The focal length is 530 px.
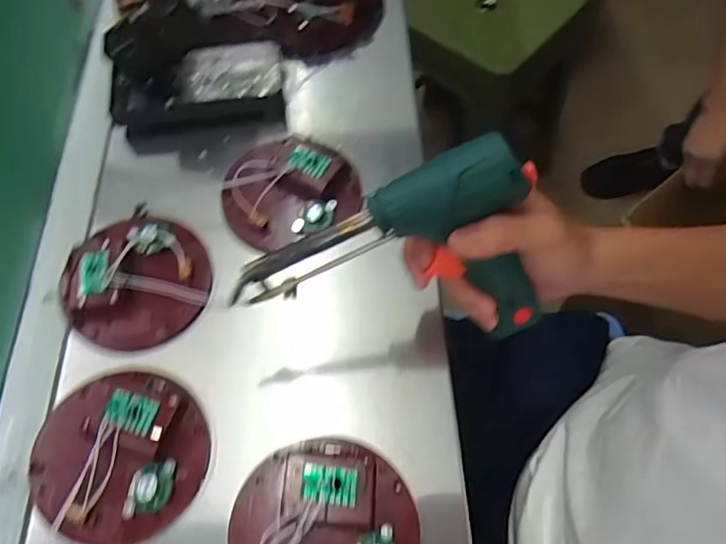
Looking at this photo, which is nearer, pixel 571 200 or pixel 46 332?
pixel 46 332

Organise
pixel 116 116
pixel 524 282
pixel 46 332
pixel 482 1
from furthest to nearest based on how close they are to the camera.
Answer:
pixel 482 1 > pixel 116 116 > pixel 46 332 > pixel 524 282

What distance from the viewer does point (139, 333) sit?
420 mm

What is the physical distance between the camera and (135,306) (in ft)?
1.39

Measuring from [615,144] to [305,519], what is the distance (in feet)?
5.06

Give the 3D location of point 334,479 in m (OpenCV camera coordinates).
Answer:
(-0.020, 0.137, 0.344)

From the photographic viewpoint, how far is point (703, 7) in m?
1.48

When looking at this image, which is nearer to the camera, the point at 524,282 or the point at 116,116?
the point at 524,282

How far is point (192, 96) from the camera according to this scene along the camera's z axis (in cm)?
54.2

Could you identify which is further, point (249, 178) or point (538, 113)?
point (538, 113)

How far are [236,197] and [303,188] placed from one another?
63 millimetres

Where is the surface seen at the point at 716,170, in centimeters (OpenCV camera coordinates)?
(59.2, -16.9, 92.4)

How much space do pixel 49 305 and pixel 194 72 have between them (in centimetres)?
28.3

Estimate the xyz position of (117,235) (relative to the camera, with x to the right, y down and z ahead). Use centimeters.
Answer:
(-21.0, -3.0, 45.2)

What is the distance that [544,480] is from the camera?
42.3cm

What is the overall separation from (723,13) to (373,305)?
1548 mm

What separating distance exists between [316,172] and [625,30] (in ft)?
4.20

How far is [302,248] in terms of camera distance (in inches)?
12.73

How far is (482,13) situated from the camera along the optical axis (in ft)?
3.50

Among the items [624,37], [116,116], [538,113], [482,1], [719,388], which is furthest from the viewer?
[538,113]

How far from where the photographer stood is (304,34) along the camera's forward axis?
1.895 feet

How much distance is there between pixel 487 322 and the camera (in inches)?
13.91

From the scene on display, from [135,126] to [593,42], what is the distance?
49.70 inches
